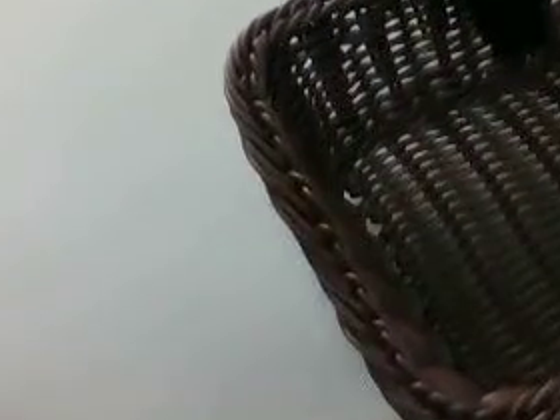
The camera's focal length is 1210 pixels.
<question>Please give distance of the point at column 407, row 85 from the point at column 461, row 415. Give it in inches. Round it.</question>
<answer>Around 7 in, point to point.</answer>
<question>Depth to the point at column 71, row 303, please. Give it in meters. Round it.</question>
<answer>Its depth is about 0.50 m.</answer>
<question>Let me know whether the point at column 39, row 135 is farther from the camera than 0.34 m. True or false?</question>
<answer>true</answer>
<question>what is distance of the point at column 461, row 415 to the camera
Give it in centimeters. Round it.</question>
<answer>The point at column 461, row 415 sits about 40 cm away.</answer>
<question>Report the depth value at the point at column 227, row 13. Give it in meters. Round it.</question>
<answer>It's roughly 0.58 m from the lens.</answer>
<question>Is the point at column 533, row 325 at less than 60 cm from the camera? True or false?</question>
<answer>true</answer>
